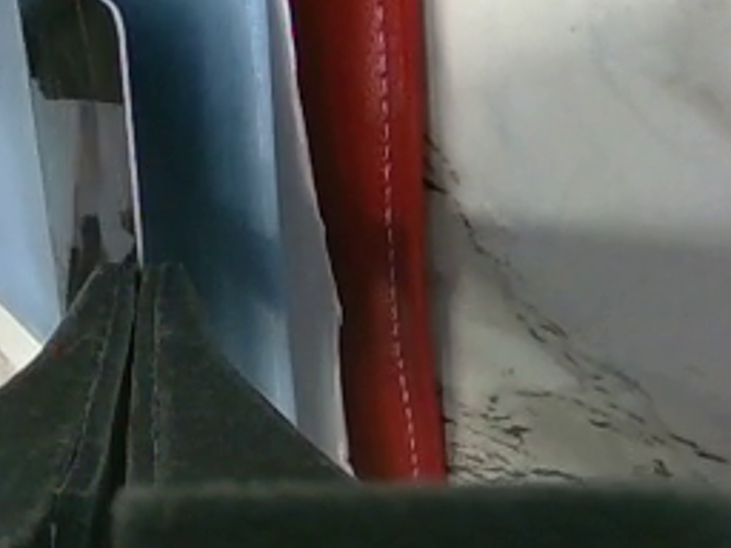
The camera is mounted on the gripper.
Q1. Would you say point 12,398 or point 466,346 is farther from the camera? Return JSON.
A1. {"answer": "point 466,346"}

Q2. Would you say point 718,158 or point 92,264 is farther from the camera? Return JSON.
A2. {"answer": "point 92,264"}

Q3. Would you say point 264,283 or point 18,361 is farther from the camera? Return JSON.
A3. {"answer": "point 18,361"}

